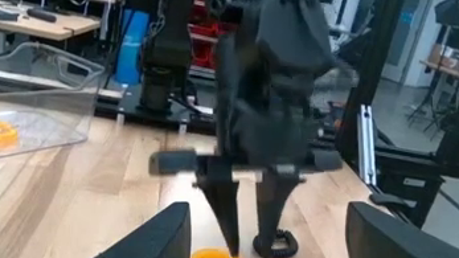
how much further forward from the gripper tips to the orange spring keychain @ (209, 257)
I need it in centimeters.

26.3 cm.

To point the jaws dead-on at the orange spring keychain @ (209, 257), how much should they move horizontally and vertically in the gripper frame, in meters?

Left: 0.034 m, down: 0.188 m.

